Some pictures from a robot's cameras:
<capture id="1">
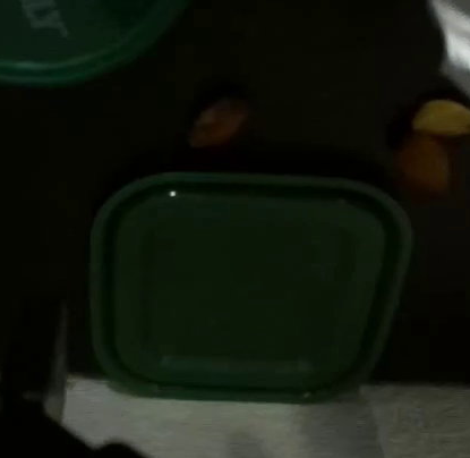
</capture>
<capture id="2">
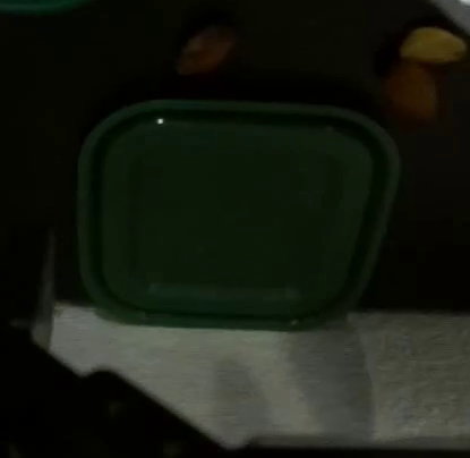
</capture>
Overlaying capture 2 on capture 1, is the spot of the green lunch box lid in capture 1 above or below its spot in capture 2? below
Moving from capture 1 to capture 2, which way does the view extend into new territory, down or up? down
